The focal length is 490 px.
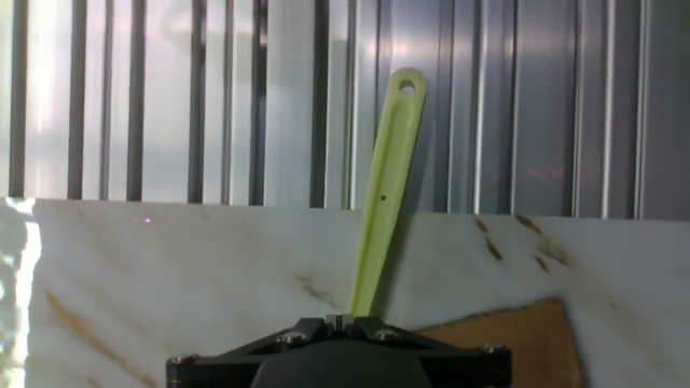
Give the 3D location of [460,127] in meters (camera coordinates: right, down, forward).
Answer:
(0.072, -0.039, 0.310)

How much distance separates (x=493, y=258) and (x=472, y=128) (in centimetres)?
8.3

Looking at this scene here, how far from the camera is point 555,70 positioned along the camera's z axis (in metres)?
0.31

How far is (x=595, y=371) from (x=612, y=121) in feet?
0.52

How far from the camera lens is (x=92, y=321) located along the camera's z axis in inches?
12.55

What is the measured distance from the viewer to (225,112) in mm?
316

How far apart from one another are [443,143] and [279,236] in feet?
0.40

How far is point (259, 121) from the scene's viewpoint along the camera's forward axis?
0.32 metres

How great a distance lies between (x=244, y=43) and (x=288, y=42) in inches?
1.13

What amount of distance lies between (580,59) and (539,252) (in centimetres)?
12.4

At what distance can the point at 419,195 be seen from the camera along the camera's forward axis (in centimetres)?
31.2

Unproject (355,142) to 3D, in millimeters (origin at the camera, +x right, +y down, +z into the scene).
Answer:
(4, -30, 313)

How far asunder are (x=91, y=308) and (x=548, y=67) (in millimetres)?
332

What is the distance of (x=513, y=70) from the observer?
0.31 metres

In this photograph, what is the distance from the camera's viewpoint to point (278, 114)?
315mm

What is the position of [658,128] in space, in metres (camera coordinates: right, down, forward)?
(0.194, -0.038, 0.306)

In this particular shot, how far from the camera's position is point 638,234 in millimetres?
305

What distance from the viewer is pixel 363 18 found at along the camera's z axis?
313 millimetres
